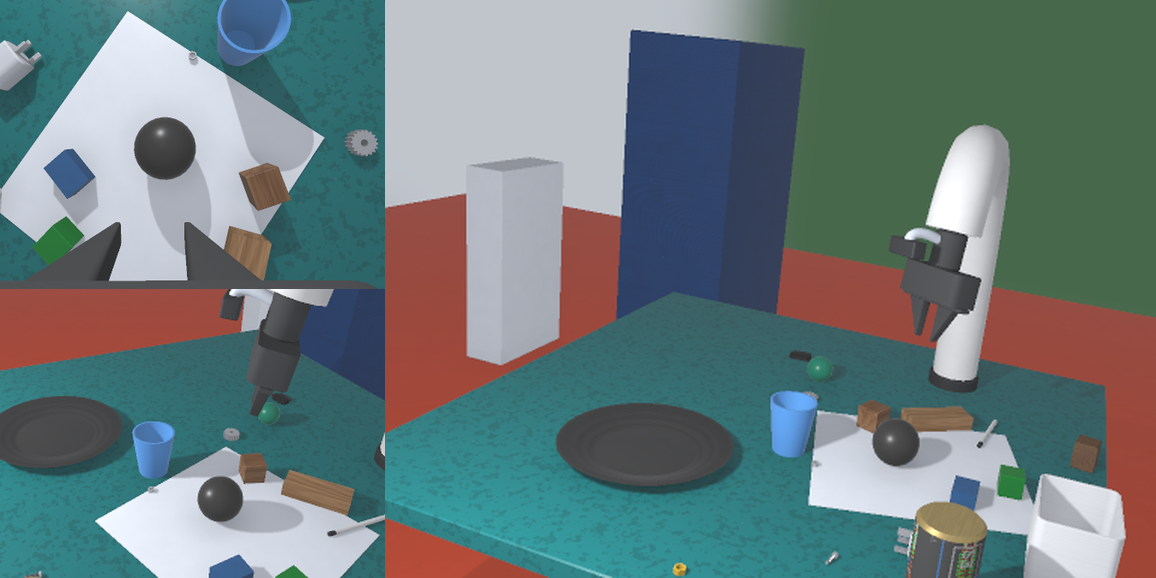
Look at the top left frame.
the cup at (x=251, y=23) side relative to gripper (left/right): right
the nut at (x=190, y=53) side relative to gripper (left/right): right
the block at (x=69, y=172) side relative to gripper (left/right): left
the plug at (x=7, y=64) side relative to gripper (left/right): left
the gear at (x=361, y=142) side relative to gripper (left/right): right
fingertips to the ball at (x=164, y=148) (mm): 124
